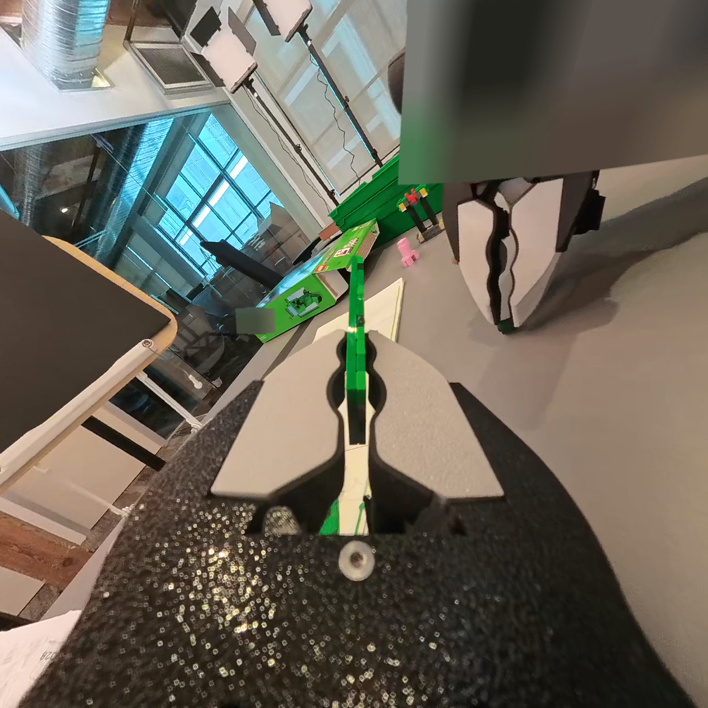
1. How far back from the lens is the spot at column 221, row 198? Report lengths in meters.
5.0 m
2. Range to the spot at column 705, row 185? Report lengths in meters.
0.2 m
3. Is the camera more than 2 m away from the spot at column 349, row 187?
yes
